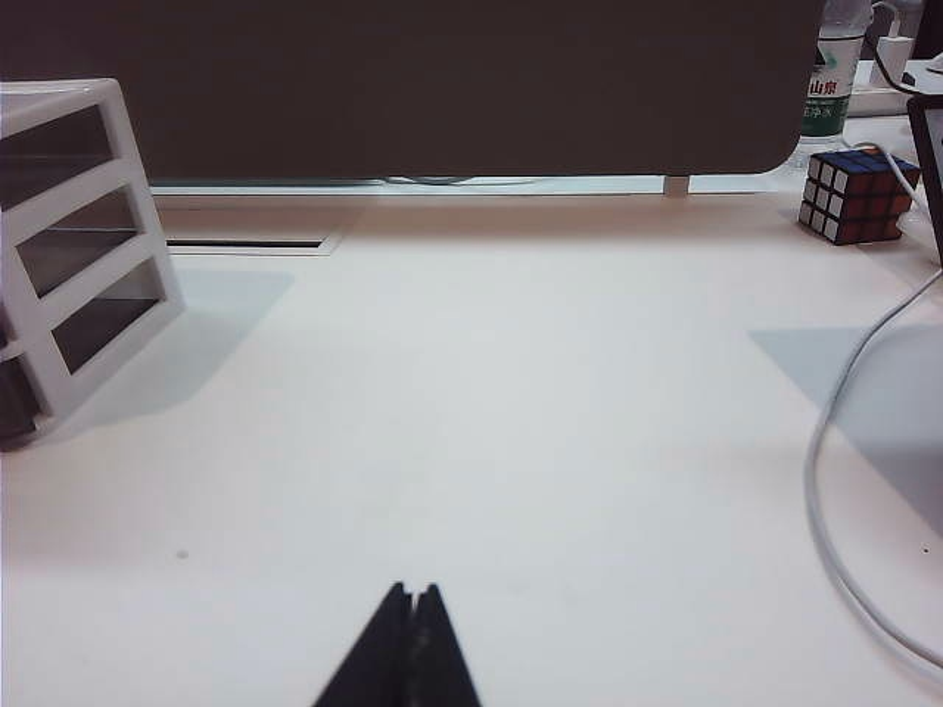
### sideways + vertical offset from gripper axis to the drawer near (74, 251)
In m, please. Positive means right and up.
-0.241, -0.078

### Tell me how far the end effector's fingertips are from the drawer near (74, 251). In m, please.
0.399

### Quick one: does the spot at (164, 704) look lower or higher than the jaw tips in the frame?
lower

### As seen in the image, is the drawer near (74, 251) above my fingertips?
yes

